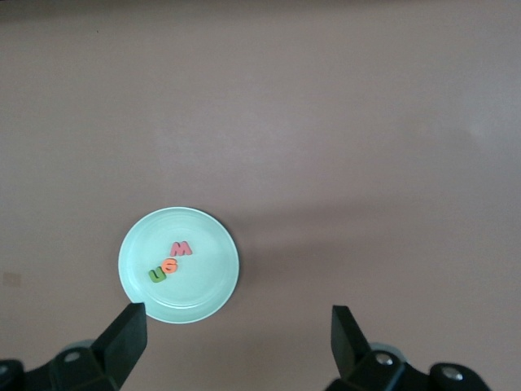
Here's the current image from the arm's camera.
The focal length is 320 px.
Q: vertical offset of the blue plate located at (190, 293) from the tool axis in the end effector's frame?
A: 151 millimeters down
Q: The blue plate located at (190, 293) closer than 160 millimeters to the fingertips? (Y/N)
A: N
